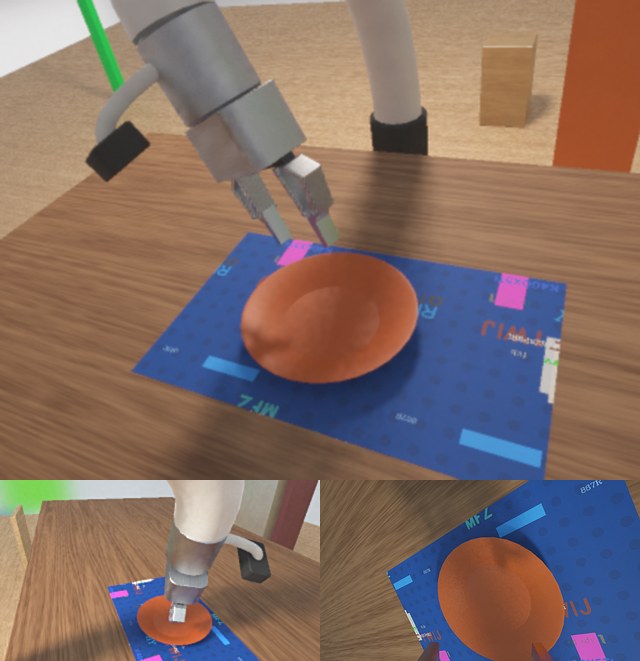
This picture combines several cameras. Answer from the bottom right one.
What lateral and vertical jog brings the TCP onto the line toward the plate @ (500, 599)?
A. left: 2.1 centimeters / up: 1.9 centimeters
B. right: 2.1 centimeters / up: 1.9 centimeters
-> B
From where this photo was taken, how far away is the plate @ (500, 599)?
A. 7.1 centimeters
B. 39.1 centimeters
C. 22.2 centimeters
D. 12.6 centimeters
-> C
